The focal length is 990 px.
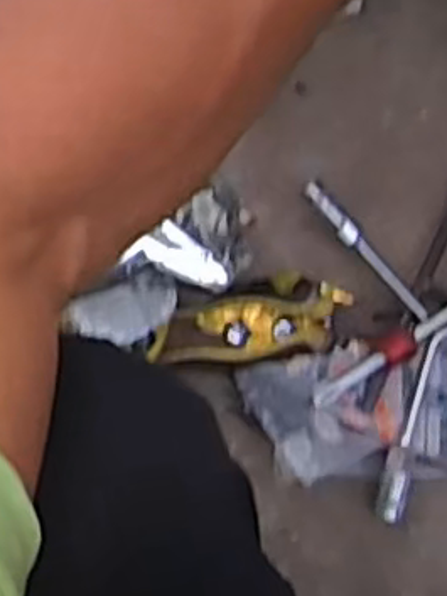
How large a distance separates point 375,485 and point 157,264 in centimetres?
21.5

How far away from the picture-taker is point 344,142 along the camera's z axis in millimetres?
732

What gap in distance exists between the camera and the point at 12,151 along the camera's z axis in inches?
10.71

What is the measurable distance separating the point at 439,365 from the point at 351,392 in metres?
0.066

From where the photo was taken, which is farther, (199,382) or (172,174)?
(199,382)

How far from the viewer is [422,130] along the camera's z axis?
0.716m

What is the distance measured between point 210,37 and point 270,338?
17.19 inches

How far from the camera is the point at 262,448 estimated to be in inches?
27.53

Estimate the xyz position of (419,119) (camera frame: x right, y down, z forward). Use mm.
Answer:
(141, -129, 717)

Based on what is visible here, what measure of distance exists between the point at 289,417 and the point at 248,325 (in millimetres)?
89

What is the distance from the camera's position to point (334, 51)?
731 mm

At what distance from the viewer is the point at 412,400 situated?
0.686 metres

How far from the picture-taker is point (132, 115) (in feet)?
0.961

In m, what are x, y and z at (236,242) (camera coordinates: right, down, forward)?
(0.009, -0.036, 0.657)

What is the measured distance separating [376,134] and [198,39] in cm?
45.1

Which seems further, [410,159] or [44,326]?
[410,159]

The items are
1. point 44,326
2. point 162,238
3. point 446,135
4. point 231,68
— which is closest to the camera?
point 44,326

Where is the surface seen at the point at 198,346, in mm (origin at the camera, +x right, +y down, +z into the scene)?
(-17, 34, 689)

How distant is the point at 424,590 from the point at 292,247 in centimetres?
26.5

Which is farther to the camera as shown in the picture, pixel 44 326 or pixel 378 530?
pixel 378 530

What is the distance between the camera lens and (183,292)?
25.93 inches

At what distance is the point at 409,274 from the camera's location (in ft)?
2.345

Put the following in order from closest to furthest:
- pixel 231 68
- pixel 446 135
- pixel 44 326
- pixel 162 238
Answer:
pixel 44 326 < pixel 231 68 < pixel 162 238 < pixel 446 135
